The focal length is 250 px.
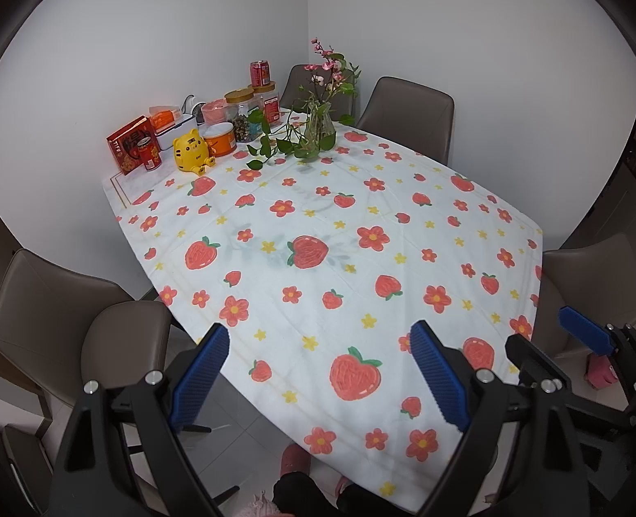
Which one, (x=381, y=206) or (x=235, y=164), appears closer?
(x=381, y=206)

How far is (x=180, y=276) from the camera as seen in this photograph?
0.453 metres

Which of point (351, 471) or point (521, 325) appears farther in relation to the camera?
point (521, 325)

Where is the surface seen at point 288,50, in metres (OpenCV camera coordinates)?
(-0.164, -1.167, 1.038)

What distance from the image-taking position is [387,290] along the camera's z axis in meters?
0.436

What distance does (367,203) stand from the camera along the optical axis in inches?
22.45

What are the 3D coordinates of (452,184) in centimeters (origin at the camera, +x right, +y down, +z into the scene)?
(39.0, -21.6, 63.1)

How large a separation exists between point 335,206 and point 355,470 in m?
0.521

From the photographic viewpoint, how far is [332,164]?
2.184 ft

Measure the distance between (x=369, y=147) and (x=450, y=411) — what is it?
78.4 centimetres

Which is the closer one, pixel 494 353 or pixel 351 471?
pixel 351 471

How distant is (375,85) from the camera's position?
1.064m

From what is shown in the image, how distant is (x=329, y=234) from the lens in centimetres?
51.3

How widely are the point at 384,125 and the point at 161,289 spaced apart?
3.738ft

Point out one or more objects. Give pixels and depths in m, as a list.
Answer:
- yellow tiger toy (191,151): 0.619 m
- orange tub (219,139): 0.666 m
- red box (132,144): 0.660 m
- white cloth (318,255): 0.481 m
- red can (149,154): 0.658 m

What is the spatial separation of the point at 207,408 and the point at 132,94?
143.8 cm

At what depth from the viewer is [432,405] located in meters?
0.313

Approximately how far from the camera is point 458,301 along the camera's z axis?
0.418 metres
